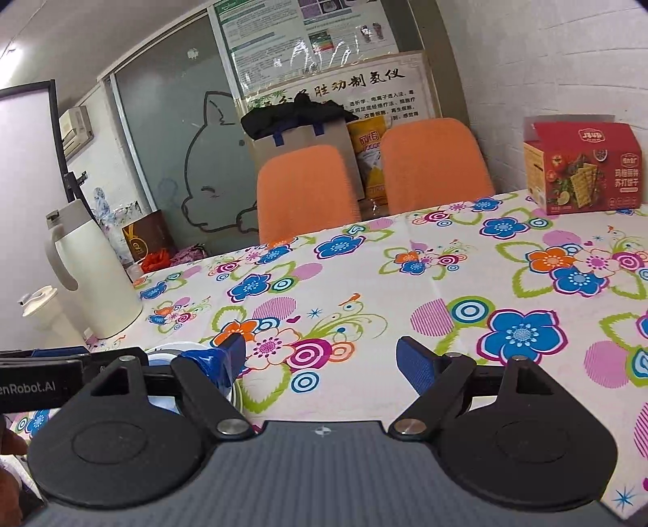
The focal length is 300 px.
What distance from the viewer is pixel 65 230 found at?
38.2 cm

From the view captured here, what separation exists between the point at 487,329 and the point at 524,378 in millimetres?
207

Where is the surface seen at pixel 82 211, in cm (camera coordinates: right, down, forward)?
(-44.7, -10.0, 41.9)

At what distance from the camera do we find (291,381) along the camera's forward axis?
0.28 meters

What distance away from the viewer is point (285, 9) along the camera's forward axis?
1069 mm

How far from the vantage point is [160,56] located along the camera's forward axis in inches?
48.49

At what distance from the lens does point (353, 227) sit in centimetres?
58.3

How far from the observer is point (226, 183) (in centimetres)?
158.7

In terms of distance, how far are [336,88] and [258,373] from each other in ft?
4.43

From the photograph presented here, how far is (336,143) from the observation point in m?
1.21

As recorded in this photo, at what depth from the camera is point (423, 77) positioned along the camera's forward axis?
1168mm

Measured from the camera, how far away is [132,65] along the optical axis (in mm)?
1256

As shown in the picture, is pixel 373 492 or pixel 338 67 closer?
pixel 373 492

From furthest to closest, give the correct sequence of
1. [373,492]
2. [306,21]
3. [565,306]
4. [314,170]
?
1. [306,21]
2. [314,170]
3. [565,306]
4. [373,492]

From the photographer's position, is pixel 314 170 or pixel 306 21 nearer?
pixel 314 170

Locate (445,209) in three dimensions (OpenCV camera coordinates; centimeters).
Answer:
(23.4, -10.9, 55.0)

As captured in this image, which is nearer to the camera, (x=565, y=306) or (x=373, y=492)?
(x=373, y=492)

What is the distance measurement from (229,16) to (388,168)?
1.17 metres

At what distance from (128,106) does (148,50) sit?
38.1cm

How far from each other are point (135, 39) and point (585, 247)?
81.83 inches

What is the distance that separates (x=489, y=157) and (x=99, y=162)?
235.2cm

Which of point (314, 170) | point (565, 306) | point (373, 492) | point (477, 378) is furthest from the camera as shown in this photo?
point (314, 170)

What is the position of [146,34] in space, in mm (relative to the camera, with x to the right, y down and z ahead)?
(-1005, -1302, 1107)
